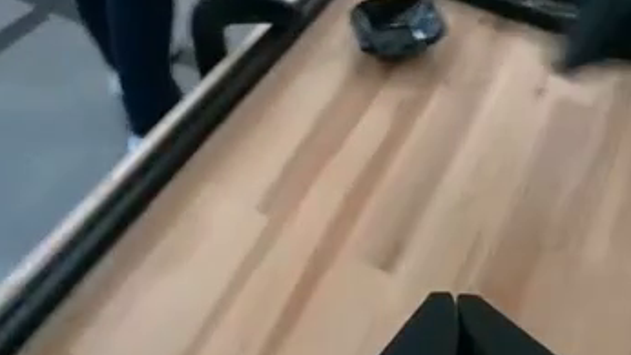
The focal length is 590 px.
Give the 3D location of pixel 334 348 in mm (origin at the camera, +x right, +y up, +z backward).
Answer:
(13, -110, -376)

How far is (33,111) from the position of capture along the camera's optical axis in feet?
6.066

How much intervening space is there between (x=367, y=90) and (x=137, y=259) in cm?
24.2

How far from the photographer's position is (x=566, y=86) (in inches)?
21.09

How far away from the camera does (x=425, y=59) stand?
1.843 ft

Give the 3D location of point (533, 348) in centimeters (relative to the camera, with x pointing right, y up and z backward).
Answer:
(3.0, -2.4, -7.8)

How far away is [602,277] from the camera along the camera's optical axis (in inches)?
15.78

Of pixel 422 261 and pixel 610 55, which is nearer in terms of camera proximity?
pixel 610 55

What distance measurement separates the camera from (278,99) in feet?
1.731

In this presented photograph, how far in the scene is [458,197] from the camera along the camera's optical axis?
45.4cm

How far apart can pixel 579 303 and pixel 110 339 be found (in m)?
0.312

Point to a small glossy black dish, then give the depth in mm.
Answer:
[396, 22], 562 mm

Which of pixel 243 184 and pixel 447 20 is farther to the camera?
pixel 447 20

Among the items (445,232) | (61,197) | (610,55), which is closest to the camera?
(610,55)

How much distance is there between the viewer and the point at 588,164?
1.545 ft

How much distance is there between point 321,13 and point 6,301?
0.379 m

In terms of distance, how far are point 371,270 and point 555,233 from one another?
0.145 meters

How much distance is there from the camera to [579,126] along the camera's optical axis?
50.2 centimetres
